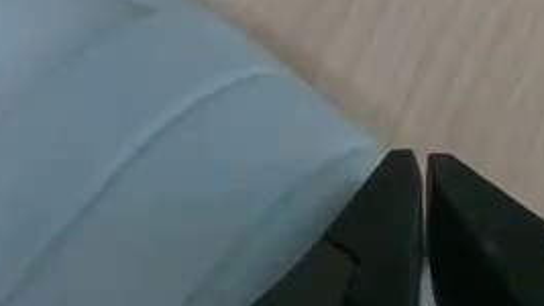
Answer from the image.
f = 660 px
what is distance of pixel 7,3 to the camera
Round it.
0.14 m.
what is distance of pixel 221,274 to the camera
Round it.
0.11 m.
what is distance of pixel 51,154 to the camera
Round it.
0.13 m.
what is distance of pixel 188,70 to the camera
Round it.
0.13 m.
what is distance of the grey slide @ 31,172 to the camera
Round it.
0.13 m.
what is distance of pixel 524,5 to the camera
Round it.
0.14 m.
